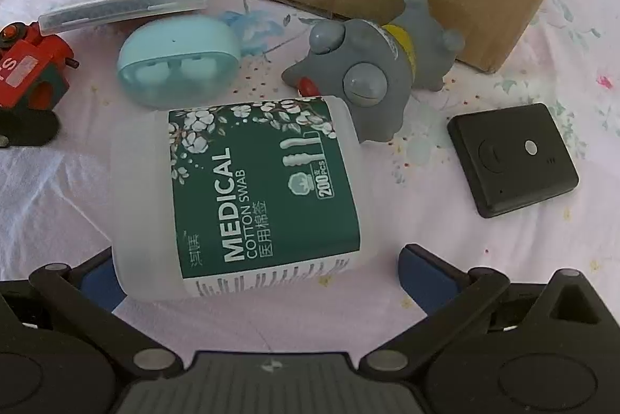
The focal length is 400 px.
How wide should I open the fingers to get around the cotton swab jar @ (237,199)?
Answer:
7.9 centimeters
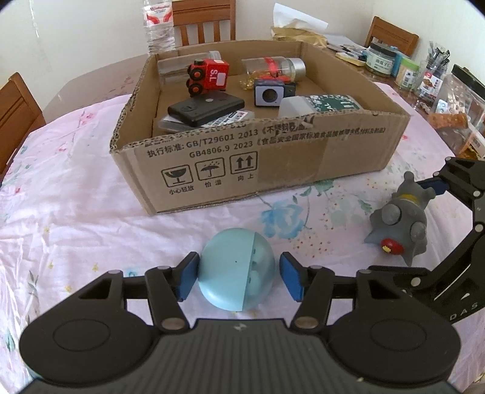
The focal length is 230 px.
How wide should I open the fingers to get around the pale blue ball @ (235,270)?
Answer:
5.0 centimeters
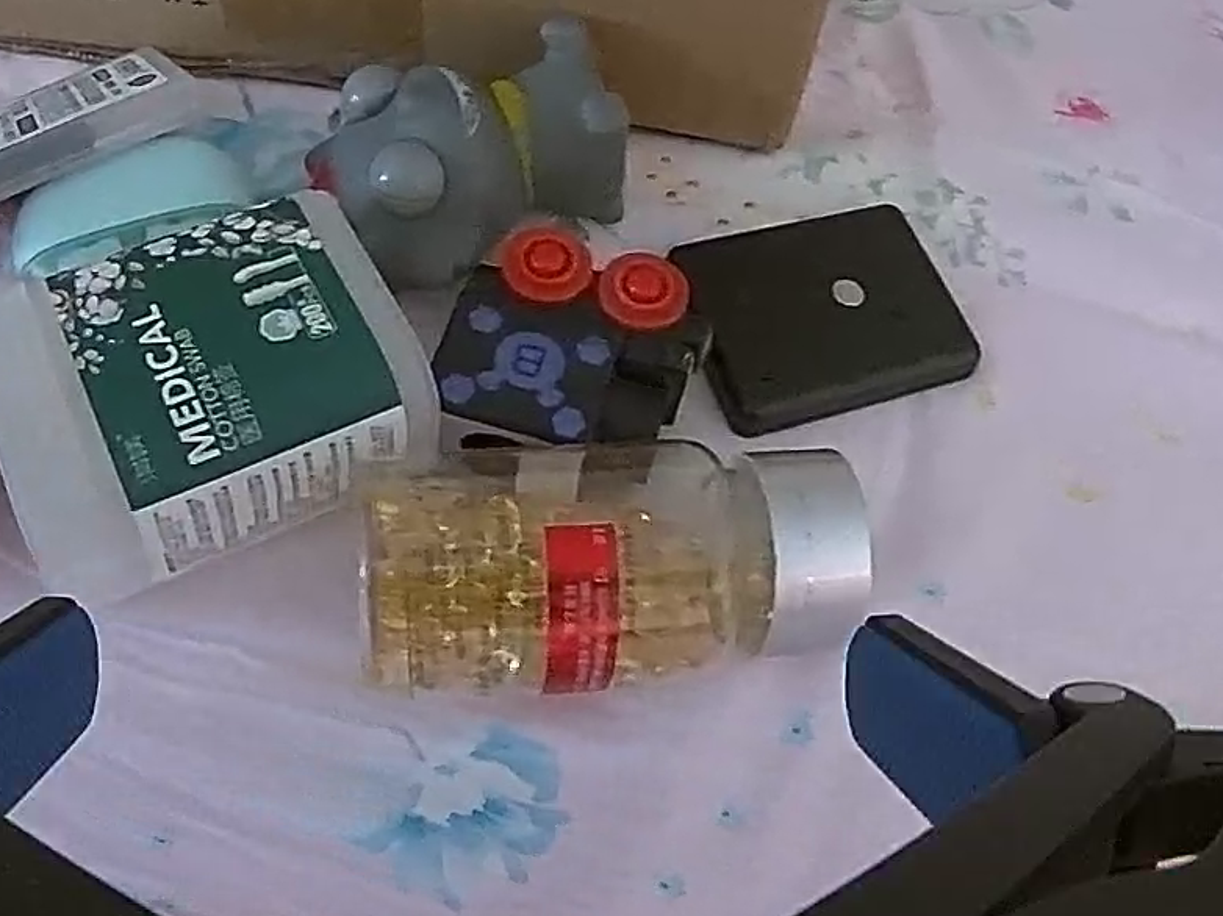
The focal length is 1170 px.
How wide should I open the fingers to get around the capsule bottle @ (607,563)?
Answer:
4.2 centimeters
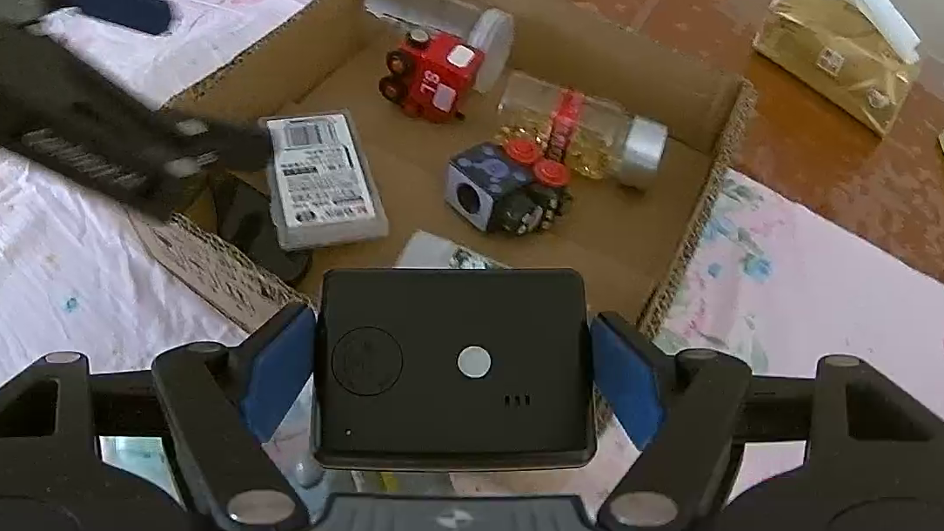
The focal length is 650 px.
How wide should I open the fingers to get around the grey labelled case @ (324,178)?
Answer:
5.3 centimeters
